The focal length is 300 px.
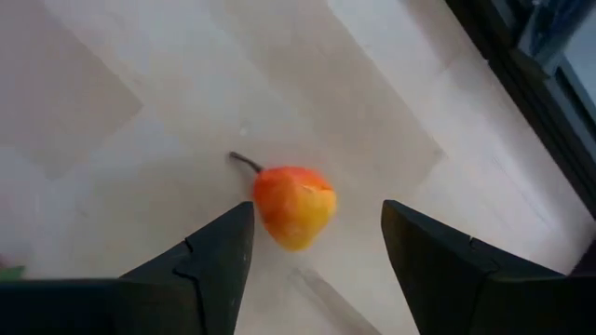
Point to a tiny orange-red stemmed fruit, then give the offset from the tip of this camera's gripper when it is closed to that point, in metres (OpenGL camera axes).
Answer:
(293, 207), offset (-0.011, 0.003, -0.001)

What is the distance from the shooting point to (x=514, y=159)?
16.8 cm

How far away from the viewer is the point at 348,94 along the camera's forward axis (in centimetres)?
14.2

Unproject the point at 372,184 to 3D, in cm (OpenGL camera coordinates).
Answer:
(3.7, -0.9, -14.7)

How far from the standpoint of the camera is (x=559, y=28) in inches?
5.32

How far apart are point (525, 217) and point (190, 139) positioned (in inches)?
7.32

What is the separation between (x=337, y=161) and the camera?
0.465ft

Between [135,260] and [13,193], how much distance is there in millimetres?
49

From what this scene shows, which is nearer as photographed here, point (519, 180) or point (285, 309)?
point (285, 309)

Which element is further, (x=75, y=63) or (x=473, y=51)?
(x=473, y=51)

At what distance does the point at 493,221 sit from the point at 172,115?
173mm

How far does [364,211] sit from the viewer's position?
0.146m

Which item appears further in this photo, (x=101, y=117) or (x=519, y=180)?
(x=519, y=180)

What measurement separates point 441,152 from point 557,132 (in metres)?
0.069

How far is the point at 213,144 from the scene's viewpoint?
0.127 metres

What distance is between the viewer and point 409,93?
0.491ft

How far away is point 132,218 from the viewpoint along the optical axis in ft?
0.396

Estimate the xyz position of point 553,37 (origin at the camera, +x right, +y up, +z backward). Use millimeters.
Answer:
(117, 58, -136)
